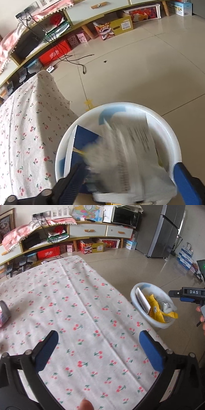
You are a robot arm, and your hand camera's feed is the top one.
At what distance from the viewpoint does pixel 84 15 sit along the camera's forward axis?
90.5 centimetres

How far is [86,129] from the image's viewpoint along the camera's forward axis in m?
0.23

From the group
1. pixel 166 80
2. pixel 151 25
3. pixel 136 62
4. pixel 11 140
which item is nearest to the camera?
pixel 11 140

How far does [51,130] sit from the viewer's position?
0.28 meters

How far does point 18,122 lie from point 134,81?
1.750 feet

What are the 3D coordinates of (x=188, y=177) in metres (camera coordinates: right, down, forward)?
(0.054, 0.047, 0.065)

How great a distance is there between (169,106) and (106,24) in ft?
2.62

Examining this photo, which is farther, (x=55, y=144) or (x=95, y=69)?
(x=95, y=69)

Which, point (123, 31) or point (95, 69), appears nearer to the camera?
point (95, 69)

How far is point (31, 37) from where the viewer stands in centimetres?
98.1

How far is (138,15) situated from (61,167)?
126.7 cm

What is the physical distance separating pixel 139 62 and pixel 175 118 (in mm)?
395

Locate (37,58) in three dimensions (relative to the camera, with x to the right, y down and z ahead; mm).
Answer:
(-588, -402, 1078)

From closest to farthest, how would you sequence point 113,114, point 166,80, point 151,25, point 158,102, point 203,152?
point 113,114, point 203,152, point 158,102, point 166,80, point 151,25

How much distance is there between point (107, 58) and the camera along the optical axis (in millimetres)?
851

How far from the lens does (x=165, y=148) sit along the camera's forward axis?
0.17 m

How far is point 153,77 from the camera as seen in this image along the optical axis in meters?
0.63

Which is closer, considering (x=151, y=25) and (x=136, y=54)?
(x=136, y=54)

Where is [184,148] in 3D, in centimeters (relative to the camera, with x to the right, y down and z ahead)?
(28.5, 15.4, 39.4)

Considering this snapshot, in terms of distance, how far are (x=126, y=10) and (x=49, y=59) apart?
0.78 metres

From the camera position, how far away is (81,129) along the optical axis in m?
0.22

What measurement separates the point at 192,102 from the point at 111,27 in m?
0.82

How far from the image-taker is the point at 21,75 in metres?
1.04
